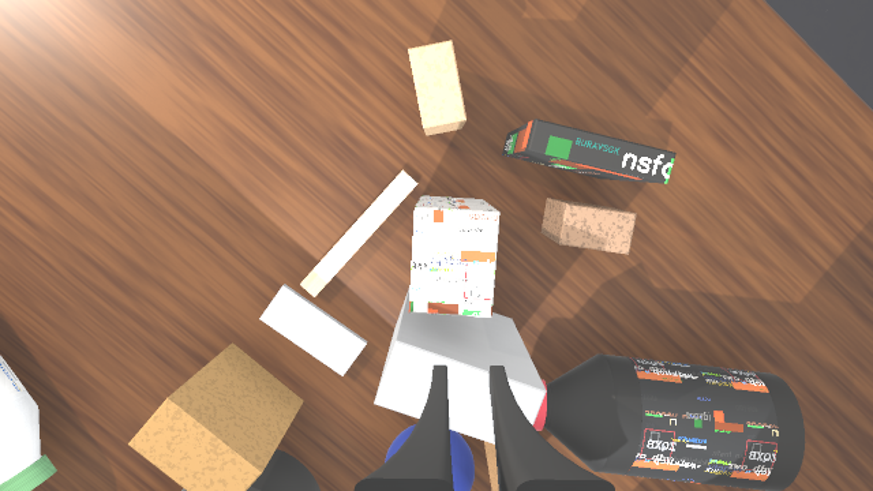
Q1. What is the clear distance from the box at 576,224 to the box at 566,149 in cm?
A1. 1.6 cm

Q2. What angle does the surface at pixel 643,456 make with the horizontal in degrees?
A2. 16 degrees

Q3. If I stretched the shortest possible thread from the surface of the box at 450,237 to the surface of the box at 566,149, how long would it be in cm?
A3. 3.0 cm

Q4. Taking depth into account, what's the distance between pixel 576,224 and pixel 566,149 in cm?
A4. 6.7 cm

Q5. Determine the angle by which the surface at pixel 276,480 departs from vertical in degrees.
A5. 0 degrees

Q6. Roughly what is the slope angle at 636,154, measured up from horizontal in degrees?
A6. 0 degrees

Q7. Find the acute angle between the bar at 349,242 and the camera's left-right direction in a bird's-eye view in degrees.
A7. 47 degrees

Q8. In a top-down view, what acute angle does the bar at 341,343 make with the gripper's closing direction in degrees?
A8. 35 degrees

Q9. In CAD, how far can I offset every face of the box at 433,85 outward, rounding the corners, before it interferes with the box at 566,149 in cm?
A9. 2.8 cm

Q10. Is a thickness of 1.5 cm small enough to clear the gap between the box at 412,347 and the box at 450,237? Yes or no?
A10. no

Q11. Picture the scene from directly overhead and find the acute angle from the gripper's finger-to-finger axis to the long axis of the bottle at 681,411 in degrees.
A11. 6 degrees

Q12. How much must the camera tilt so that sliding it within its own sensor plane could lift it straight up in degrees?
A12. 82 degrees

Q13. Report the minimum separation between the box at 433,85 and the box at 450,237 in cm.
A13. 3.7 cm

